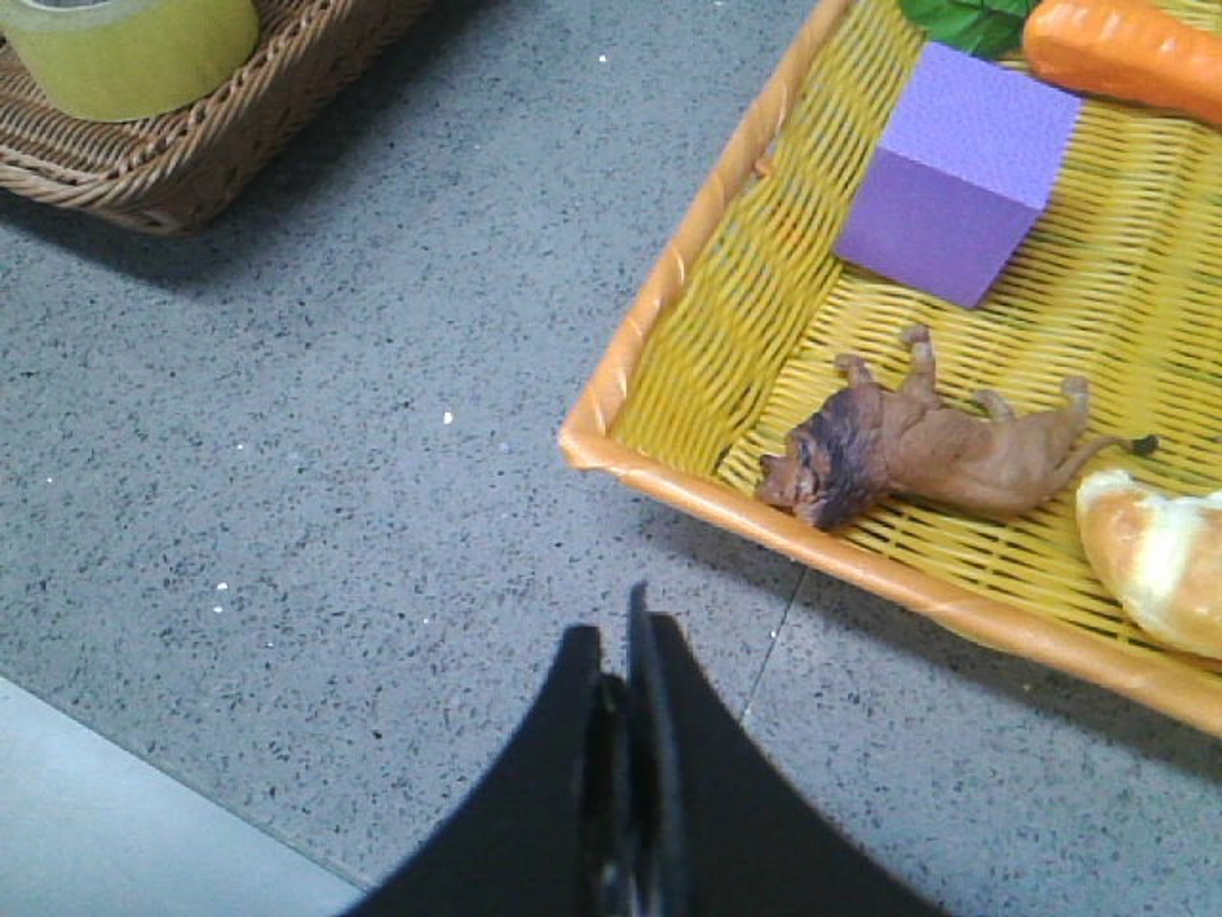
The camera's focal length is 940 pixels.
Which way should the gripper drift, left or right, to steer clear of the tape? Right
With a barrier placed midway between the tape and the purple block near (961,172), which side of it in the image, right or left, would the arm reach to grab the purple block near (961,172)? Right
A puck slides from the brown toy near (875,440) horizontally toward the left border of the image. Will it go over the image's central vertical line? Yes
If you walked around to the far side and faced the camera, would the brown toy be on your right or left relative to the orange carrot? Right
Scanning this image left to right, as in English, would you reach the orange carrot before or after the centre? After
